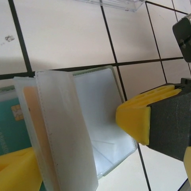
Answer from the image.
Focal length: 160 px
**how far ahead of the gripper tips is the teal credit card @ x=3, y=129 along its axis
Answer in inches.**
0.5 in from the fingertips.

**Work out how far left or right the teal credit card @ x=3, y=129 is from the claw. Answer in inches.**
About 3.0 in left, I think.

